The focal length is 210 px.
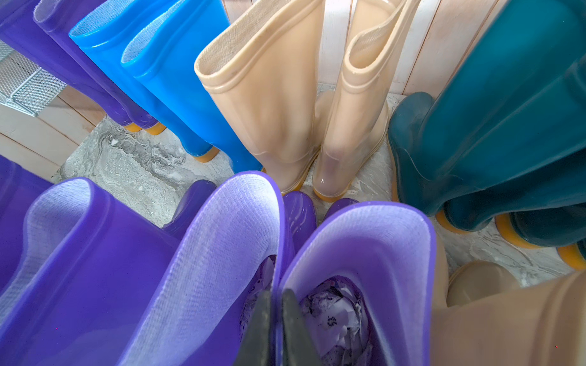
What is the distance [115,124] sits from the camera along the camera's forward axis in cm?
56.1

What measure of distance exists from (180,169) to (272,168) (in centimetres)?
26.7

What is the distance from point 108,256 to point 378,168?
1.324 ft

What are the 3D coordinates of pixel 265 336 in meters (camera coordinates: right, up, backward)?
(-0.009, -0.046, -0.068)

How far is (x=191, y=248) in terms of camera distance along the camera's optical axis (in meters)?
0.109

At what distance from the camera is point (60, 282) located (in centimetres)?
10.8

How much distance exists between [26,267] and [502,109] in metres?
0.377

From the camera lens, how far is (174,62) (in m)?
0.212

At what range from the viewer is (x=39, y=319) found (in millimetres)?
103

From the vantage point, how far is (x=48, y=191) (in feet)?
0.406

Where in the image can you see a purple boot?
[365, 244]

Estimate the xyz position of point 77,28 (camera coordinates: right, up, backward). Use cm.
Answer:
(-25.0, 16.7, -22.7)

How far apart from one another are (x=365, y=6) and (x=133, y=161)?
55.1 cm

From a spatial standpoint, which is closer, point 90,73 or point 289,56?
point 289,56

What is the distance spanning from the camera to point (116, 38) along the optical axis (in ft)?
0.744

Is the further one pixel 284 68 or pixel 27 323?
pixel 284 68

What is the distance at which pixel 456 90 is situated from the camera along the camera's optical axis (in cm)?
26.1

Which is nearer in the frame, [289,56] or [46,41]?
[289,56]
